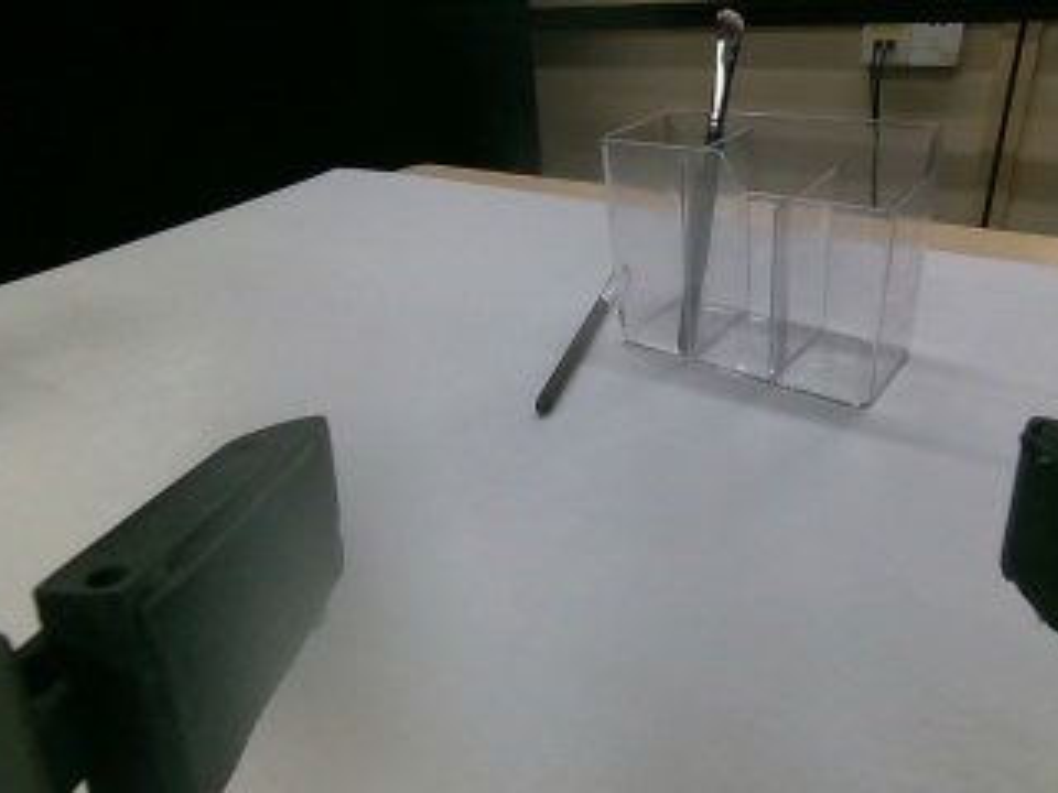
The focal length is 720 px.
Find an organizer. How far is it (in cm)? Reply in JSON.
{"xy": [765, 223], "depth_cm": 27.9}
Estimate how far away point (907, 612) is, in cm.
20.9
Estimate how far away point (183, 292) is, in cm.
47.3
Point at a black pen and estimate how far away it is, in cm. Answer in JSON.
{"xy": [563, 371], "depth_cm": 33.6}
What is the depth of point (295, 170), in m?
1.03
